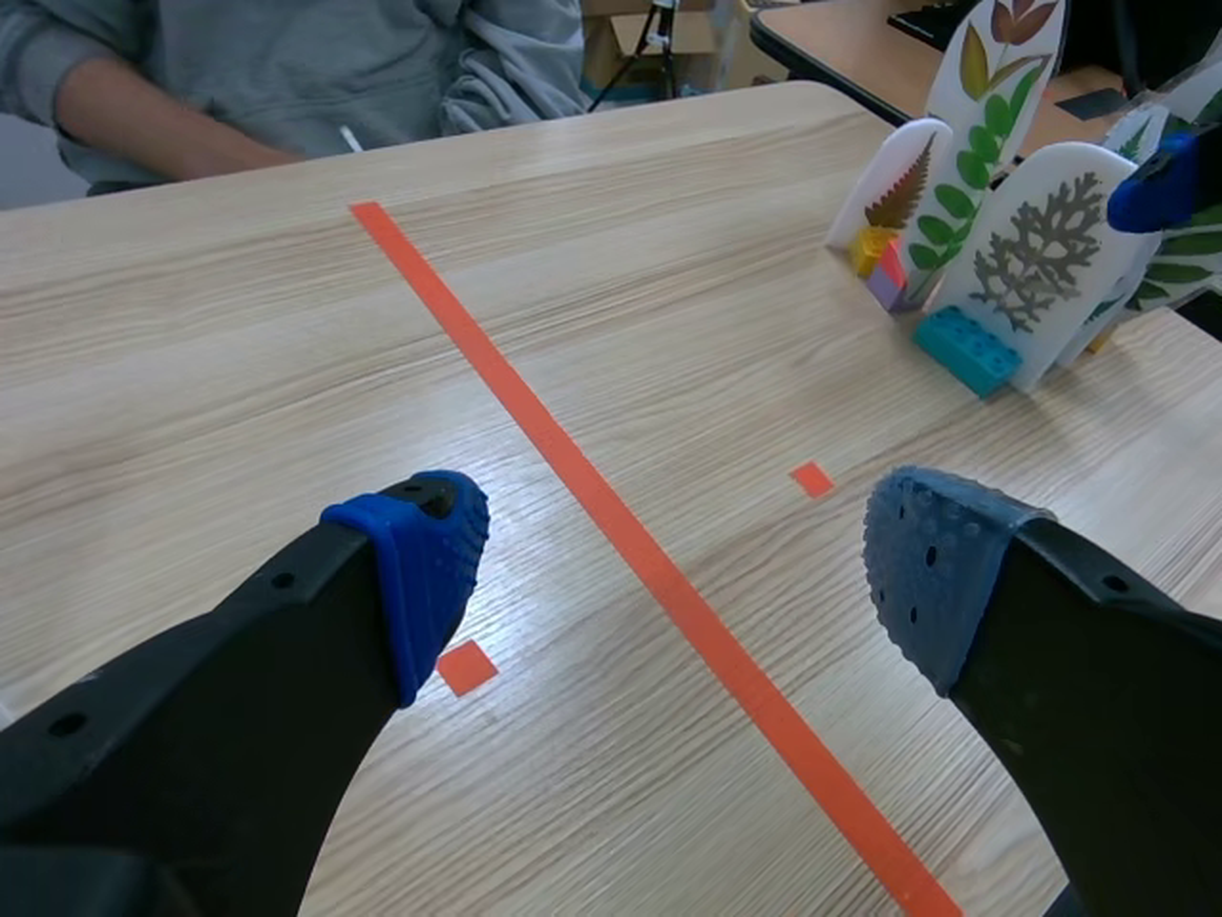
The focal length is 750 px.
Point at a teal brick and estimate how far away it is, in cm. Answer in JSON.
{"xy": [969, 350], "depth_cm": 49.6}
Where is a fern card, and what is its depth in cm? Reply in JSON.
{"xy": [898, 191], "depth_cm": 52.6}
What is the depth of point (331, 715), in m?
0.09
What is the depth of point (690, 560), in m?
0.37
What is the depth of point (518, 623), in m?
0.34
